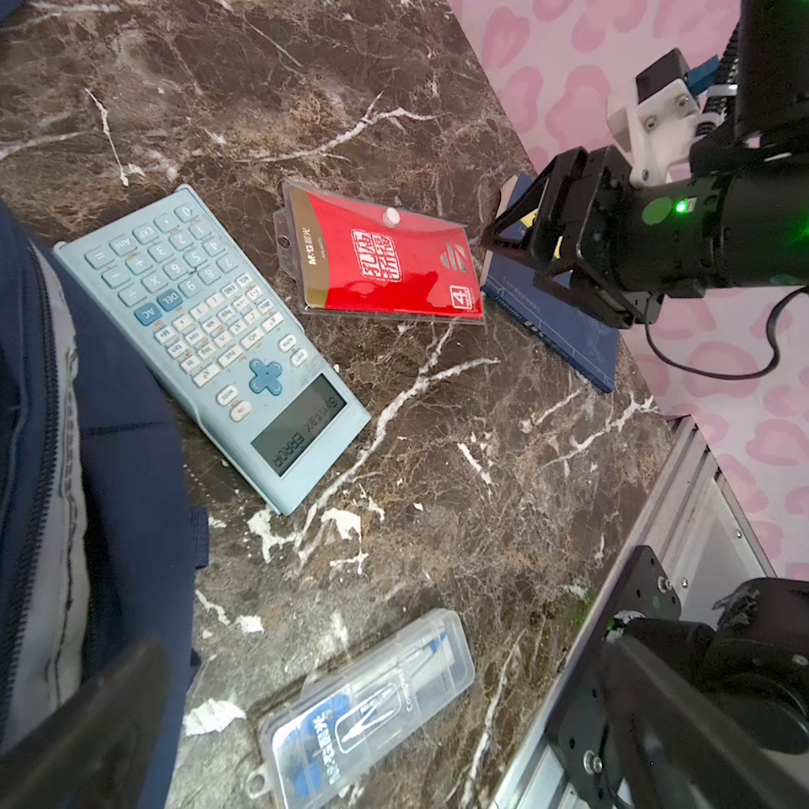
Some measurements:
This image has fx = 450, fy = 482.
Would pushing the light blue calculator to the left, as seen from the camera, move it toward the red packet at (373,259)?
no
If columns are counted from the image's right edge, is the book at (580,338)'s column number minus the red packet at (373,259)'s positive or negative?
negative
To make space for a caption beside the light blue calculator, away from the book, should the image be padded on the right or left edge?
left
